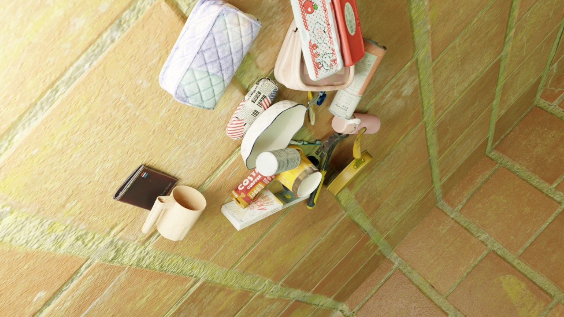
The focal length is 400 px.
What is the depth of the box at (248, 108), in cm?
91.9
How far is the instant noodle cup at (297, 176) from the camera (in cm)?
115.0
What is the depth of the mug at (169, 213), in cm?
92.7
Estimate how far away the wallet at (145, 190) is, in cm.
87.3
